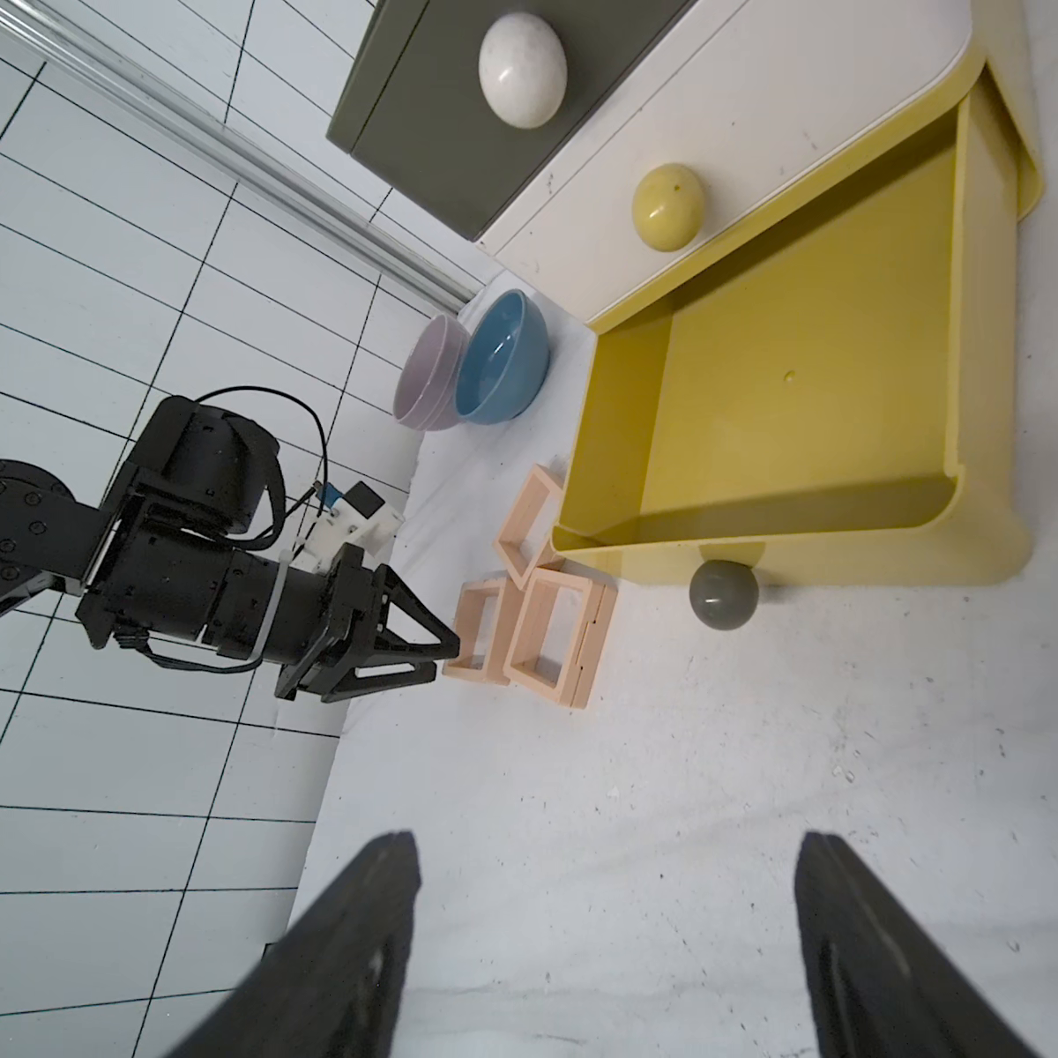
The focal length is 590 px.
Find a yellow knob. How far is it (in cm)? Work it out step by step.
Position in the image: (671, 192)
Endpoints: (632, 207), (704, 207)
Size in pixels = 704 − 632 = 72 px
Physical size ≈ 2.7 cm
Distance from the camera = focal length × physical size ÷ size in pixels = 590 × 2.7 ÷ 72 = 22.1 cm
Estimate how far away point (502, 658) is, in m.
0.421
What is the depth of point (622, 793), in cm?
30.3
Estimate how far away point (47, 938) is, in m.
0.488
